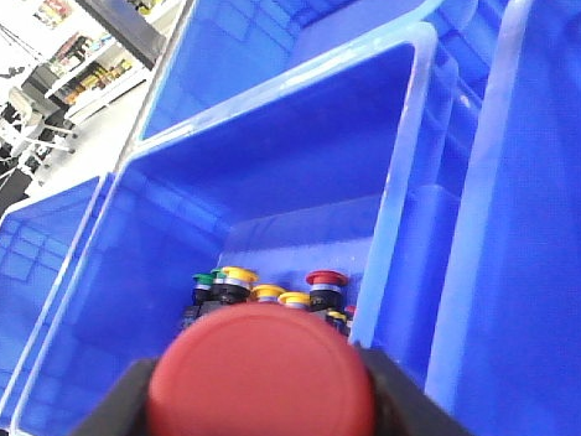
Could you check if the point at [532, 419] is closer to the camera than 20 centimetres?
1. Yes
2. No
2

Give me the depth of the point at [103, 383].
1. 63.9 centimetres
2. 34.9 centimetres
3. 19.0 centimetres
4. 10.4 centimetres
1

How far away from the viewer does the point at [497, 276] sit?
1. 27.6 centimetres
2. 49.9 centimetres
1

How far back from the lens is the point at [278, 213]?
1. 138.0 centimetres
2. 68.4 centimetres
2

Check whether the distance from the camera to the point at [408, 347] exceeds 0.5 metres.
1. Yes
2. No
2

